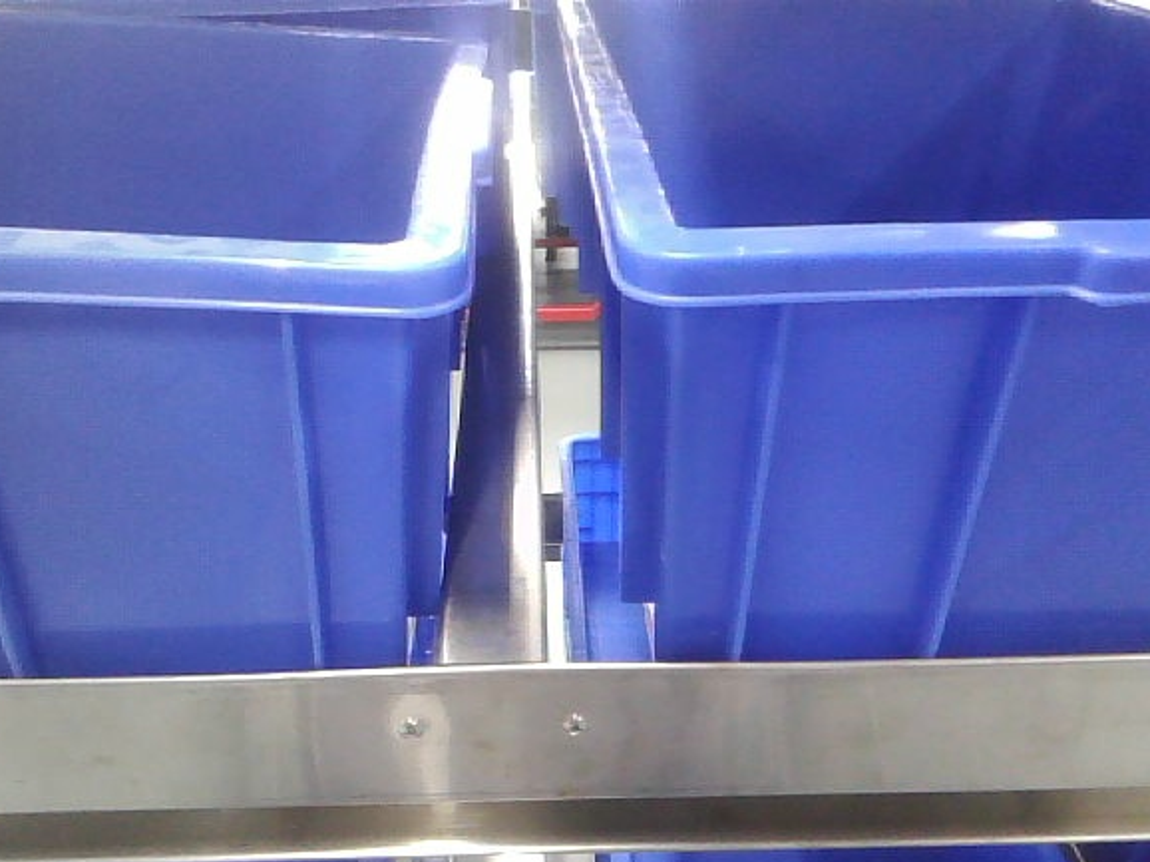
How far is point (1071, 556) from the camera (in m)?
0.326
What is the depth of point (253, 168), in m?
0.571
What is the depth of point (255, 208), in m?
0.583
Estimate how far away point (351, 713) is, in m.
0.339
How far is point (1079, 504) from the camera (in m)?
0.316
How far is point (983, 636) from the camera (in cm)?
34.5
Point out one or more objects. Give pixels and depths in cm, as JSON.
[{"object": "steel shelf front rail", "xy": [460, 763], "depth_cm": 35.5}, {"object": "upper blue bin", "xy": [191, 279], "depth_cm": 25.0}, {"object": "upper blue bin", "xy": [896, 287], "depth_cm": 25.5}, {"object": "steel center divider rail", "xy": [494, 610], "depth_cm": 35.8}]
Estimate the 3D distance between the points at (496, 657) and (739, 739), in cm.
9.2
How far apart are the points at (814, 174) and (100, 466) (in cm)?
56.6
